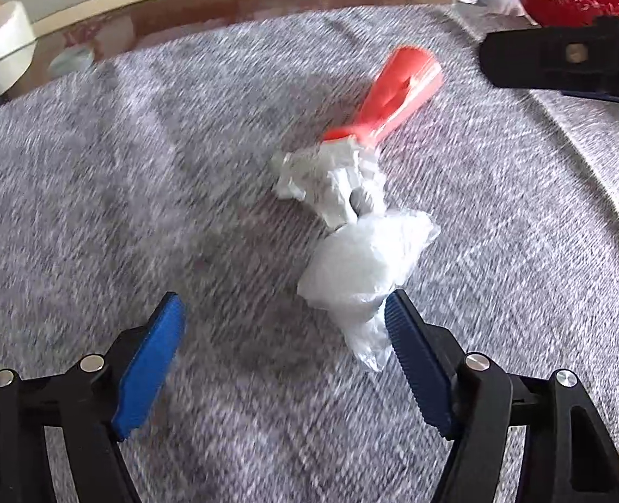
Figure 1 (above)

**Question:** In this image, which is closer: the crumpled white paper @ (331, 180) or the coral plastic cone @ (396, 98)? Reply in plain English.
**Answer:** For the crumpled white paper @ (331, 180) versus the coral plastic cone @ (396, 98), closer to the camera is the crumpled white paper.

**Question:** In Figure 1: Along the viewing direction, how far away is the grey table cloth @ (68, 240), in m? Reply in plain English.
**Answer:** Measured from the camera, the grey table cloth @ (68, 240) is 0.134 m away.

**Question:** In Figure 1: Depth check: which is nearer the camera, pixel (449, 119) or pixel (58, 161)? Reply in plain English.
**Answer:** Between pixel (449, 119) and pixel (58, 161), the one that comes first in depth is pixel (58, 161).

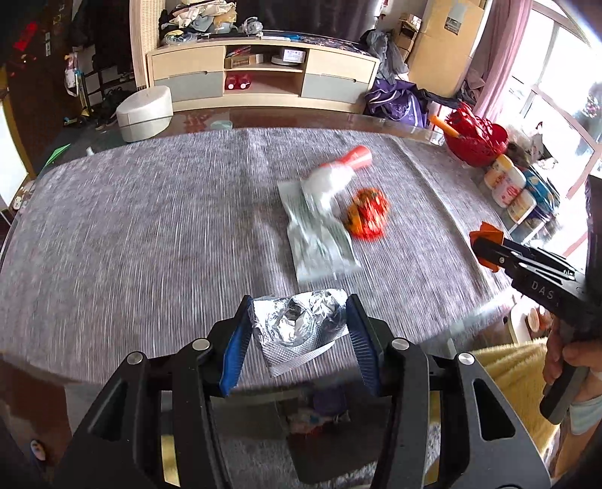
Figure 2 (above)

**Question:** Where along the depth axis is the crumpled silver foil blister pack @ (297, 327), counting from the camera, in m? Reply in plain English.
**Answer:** The crumpled silver foil blister pack @ (297, 327) appears at a camera distance of 0.101 m.

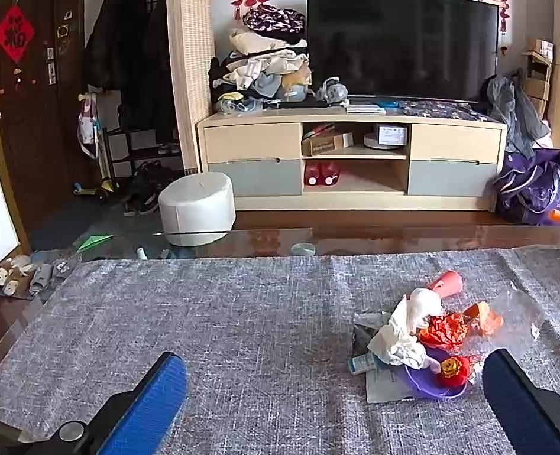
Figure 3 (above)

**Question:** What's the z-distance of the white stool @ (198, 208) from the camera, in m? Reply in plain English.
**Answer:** The z-distance from the camera to the white stool @ (198, 208) is 1.376 m.

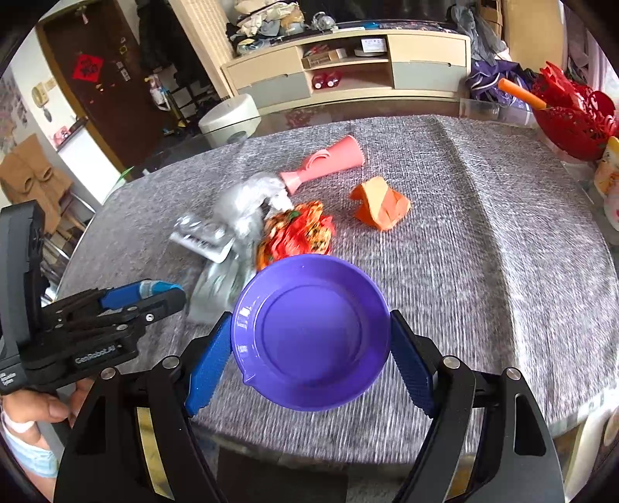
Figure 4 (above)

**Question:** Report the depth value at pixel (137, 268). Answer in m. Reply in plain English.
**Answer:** The distance between the lens and pixel (137, 268) is 0.269 m.

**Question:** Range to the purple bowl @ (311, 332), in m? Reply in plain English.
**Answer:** In this image, the depth of the purple bowl @ (311, 332) is roughly 0.115 m.

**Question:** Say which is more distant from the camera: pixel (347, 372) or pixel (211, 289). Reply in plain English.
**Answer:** Of pixel (347, 372) and pixel (211, 289), the one with the larger depth is pixel (211, 289).

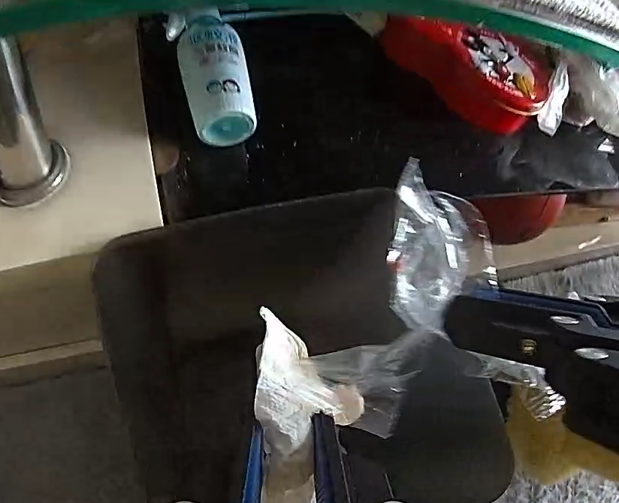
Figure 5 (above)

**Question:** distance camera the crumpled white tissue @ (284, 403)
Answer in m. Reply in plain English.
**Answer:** In camera coordinates, the crumpled white tissue @ (284, 403) has a depth of 0.114 m.

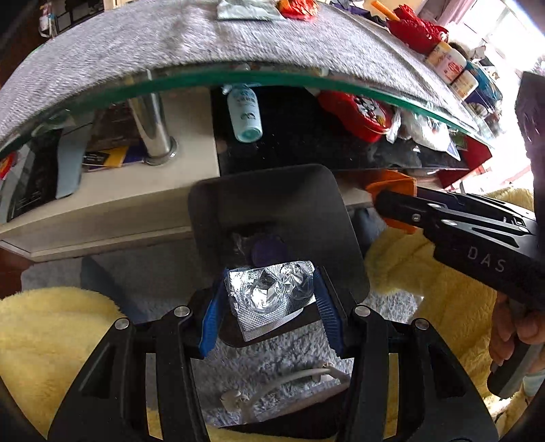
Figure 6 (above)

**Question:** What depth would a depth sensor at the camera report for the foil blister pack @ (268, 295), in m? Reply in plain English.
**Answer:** From where the picture was taken, the foil blister pack @ (268, 295) is about 0.105 m away.

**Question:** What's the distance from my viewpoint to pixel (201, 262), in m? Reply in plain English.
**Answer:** Pixel (201, 262) lies at roughly 0.208 m from the camera.

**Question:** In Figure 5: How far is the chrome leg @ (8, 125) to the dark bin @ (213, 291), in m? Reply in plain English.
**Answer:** Measured point to point, the chrome leg @ (8, 125) and the dark bin @ (213, 291) are 0.138 m apart.

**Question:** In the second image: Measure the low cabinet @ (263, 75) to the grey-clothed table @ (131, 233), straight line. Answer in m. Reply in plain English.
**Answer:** A straight line from the low cabinet @ (263, 75) to the grey-clothed table @ (131, 233) would be 1.692 m long.

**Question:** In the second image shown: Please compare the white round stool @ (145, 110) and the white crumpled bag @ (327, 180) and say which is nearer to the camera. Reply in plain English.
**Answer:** Of the two, the white round stool @ (145, 110) and the white crumpled bag @ (327, 180), the one nearest the camera is the white crumpled bag.

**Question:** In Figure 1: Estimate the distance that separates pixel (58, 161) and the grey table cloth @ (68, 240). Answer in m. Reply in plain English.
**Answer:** Taking depth into account, pixel (58, 161) and the grey table cloth @ (68, 240) are 0.055 m apart.

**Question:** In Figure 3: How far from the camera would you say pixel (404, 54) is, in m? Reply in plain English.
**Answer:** The z-distance from the camera to pixel (404, 54) is 1.754 m.

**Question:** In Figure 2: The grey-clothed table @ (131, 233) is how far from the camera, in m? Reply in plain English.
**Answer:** The grey-clothed table @ (131, 233) has a depth from the camera of 0.225 m.

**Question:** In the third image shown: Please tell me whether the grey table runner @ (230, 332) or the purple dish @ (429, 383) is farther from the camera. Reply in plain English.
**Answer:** Of the grey table runner @ (230, 332) and the purple dish @ (429, 383), the one with the larger depth is the grey table runner.

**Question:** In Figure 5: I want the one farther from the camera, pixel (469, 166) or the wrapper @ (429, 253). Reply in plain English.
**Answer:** Checking pixel (469, 166) against the wrapper @ (429, 253), the farther from the camera turns out to be pixel (469, 166).

